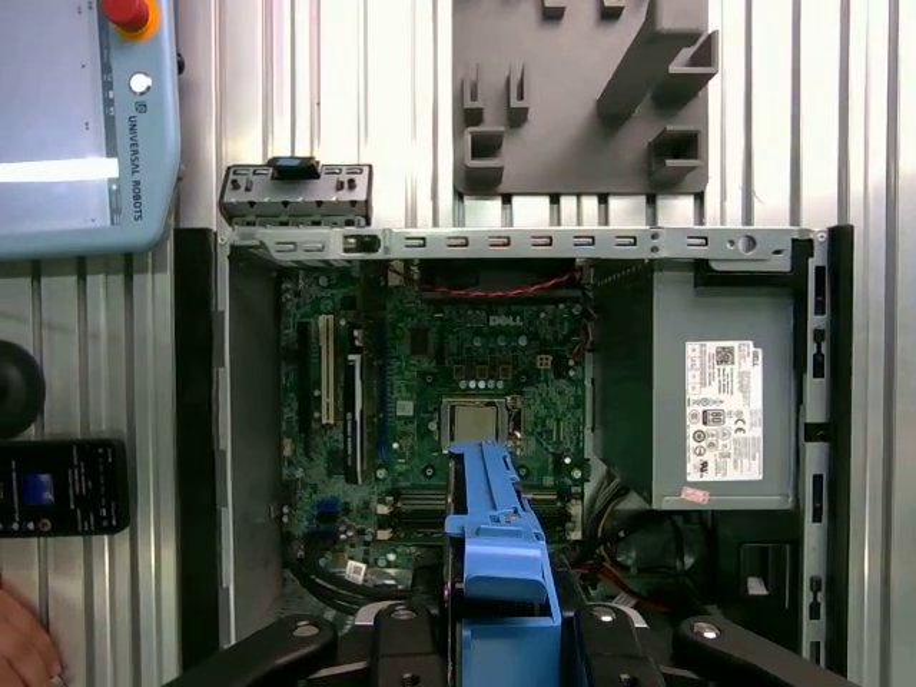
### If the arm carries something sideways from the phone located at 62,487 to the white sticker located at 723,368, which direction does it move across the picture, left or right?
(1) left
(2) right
(2) right

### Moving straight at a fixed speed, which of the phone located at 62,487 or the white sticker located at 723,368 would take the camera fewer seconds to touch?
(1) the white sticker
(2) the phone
(1) the white sticker

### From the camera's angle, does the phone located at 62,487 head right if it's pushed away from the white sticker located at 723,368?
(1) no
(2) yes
(1) no

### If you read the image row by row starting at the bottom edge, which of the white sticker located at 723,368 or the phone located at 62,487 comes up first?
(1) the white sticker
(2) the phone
(2) the phone

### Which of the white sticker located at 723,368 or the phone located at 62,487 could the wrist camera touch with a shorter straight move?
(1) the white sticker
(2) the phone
(1) the white sticker

